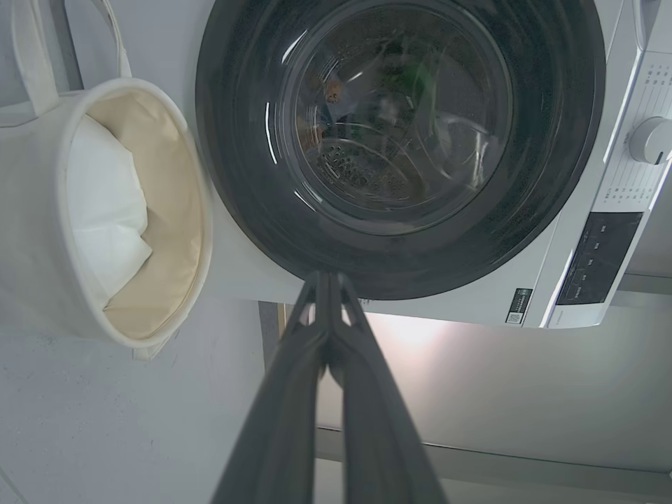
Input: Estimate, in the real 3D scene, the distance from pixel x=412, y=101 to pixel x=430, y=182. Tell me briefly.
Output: It's about 115 millimeters.
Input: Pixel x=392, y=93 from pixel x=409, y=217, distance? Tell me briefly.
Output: Close to 177 millimeters.
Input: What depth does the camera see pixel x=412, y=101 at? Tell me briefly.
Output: 471 millimeters, roughly.
